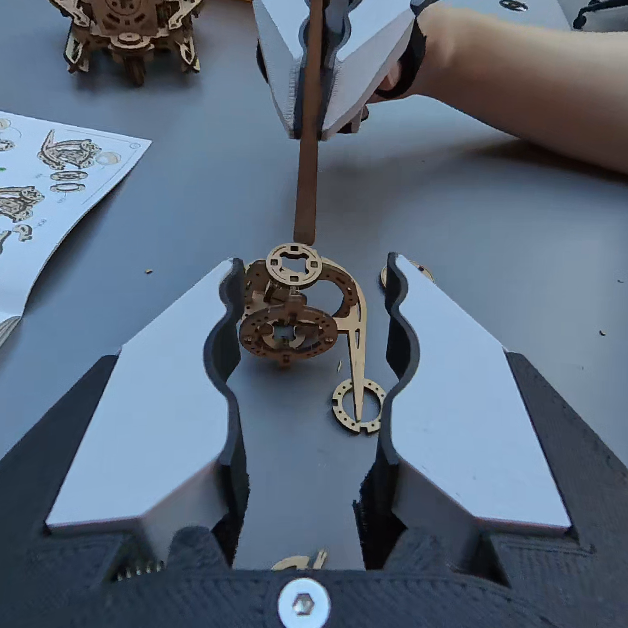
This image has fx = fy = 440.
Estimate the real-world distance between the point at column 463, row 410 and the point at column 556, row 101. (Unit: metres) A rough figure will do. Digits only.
0.30
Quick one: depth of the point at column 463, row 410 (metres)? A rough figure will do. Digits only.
0.08
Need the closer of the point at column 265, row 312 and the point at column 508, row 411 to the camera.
point at column 508, row 411
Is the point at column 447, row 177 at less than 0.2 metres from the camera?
No
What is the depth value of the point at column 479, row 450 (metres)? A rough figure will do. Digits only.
0.07
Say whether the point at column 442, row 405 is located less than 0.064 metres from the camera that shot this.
No
